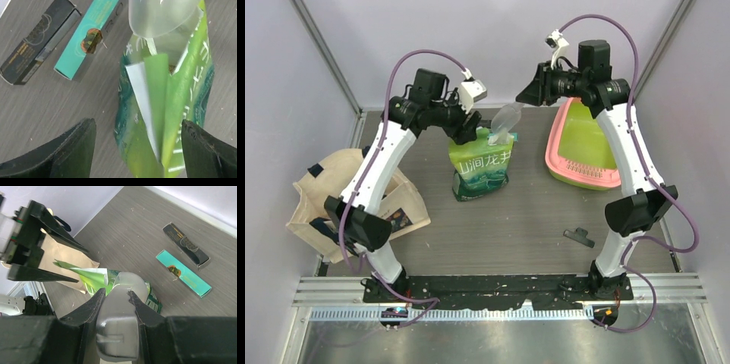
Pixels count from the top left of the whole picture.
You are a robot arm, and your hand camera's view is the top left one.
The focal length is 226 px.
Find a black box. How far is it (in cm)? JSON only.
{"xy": [39, 39], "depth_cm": 41.0}
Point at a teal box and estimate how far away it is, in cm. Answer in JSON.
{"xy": [88, 31], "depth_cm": 40.4}
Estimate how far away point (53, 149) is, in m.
0.093
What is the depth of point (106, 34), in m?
0.440
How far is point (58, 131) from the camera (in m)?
0.451
